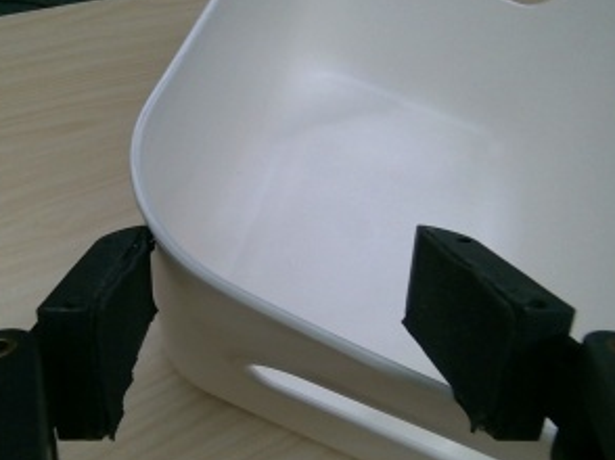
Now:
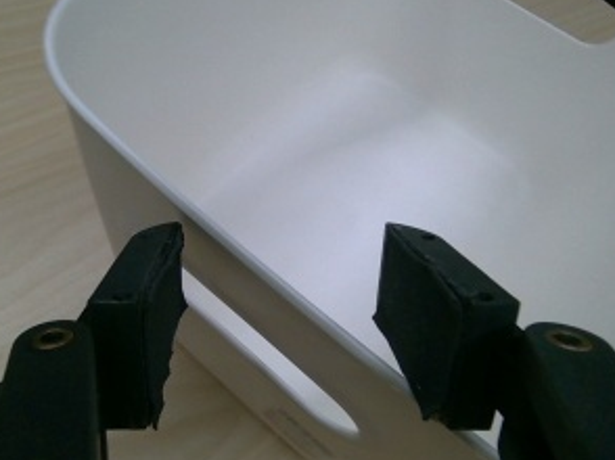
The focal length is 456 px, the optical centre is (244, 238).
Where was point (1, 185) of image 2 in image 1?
out of view
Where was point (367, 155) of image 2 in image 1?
[361, 261]
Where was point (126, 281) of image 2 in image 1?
on the gripper
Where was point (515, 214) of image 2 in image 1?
hidden
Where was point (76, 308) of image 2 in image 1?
hidden
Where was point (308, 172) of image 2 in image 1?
[290, 281]
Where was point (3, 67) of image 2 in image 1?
out of view
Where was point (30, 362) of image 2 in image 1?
on the gripper
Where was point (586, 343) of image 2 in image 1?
on the gripper
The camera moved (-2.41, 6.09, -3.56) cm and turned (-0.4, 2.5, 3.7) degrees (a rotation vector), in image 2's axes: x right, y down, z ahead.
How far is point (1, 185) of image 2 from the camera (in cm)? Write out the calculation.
Same point in image 1: out of view, so can't triangulate
Estimated depth ≈ 25.4 cm
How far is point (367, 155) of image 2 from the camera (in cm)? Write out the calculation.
Same point in image 1: (361, 261)
Lens distortion: small
Corrected for the turn = (361, 261) rotated by (0.4, -2.5, -3.7) degrees = (341, 251)
Parallax in y = 251 - 155 = 96 px
Pixels from centre = 251 - 238 = 13 px
Depth = (focal length × move down - pixels from centre × move ahead) / parallax = (456 × 6.09 - 13 × (-3.56)) / 96 = (2777.04 - (-46.28)) / 96 = 2823.32 / 96 = 29.4 cm
